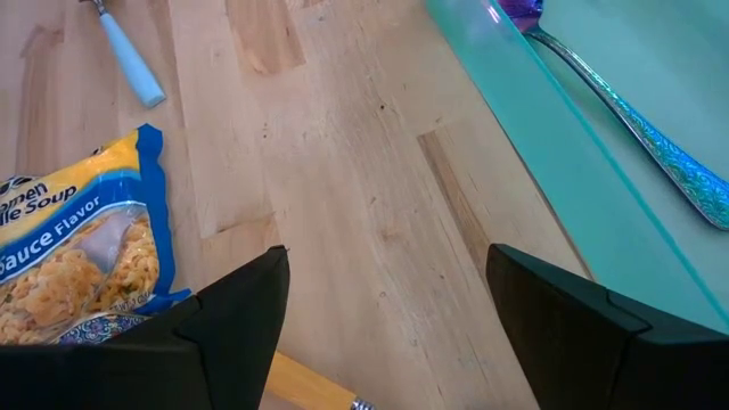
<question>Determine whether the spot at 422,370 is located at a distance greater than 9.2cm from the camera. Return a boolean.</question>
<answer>True</answer>
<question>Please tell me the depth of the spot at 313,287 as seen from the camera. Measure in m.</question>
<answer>Around 0.184m.</answer>
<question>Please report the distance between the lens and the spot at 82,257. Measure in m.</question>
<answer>Around 0.175m.</answer>
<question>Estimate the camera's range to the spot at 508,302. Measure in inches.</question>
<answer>Around 3.7in.</answer>
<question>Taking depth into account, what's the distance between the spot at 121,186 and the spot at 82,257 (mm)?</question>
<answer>Around 39mm.</answer>
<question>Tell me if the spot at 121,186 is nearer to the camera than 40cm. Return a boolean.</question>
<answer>True</answer>
